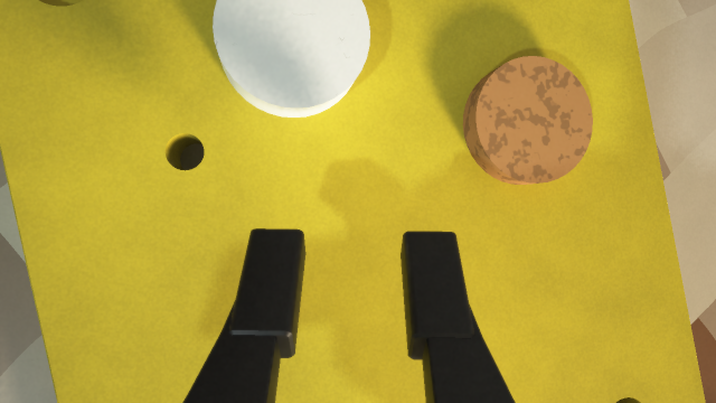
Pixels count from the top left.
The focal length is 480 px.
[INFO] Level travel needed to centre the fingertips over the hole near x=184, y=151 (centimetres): 4cm
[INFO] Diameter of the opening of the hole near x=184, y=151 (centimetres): 1cm
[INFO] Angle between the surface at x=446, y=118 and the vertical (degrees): 90 deg
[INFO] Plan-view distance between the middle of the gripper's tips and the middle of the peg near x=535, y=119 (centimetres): 6cm
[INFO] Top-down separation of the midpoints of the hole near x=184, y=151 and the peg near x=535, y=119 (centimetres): 9cm
